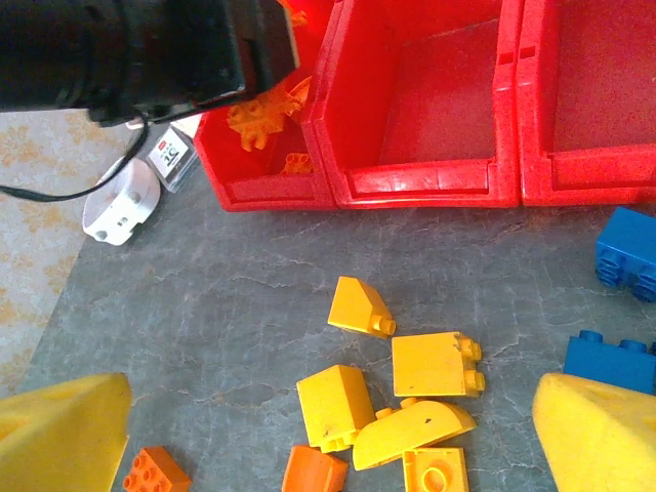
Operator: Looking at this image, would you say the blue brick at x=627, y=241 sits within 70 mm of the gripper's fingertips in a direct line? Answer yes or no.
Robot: no
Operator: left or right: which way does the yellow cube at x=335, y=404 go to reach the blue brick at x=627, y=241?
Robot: right
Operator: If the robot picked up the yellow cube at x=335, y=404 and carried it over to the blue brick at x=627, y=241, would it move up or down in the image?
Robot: up
